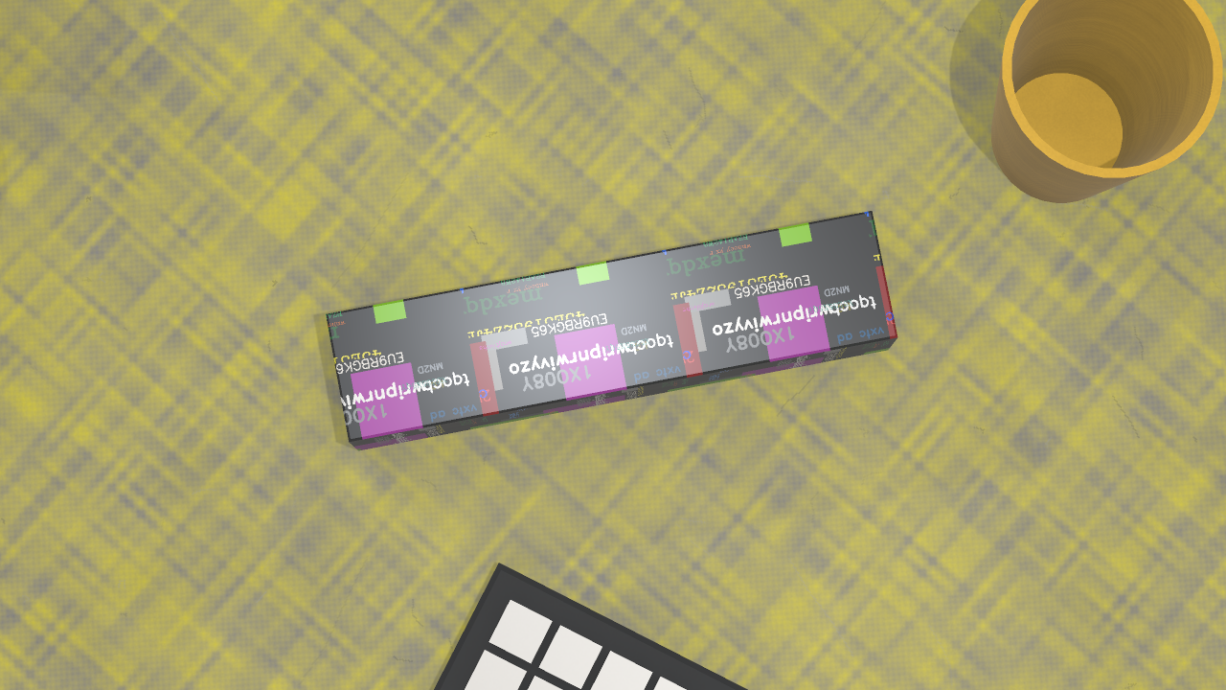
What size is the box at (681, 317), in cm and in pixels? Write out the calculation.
Actual size ≈ 18.6 cm
Endpoints: (338, 383), (885, 279)
Size in the image = √((885 − 338)² + (383 − 279)²) = 557 px
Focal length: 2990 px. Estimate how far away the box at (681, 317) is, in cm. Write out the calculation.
Depth = focal length × actual size ÷ size in the image = 2990 × 18.6 ÷ 557 = 99.8 cm
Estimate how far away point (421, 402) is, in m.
0.999
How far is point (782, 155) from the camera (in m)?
1.048
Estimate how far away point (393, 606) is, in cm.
103.0
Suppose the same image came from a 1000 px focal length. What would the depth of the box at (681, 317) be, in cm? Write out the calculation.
Depth = focal length × actual size ÷ size in the image = 1000 × 18.6 ÷ 557 = 33.4 cm
